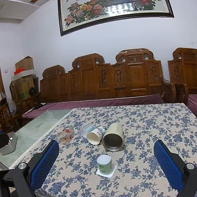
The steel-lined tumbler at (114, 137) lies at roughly 48.1 centimeters from the camera.
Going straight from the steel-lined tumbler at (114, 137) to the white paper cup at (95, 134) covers 9.4 centimeters.
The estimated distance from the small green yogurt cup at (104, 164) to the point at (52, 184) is 22.3 centimeters.
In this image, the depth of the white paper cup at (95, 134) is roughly 52.5 centimeters.
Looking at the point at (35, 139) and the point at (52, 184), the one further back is the point at (35, 139).
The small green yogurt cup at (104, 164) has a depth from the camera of 33.2 centimeters.
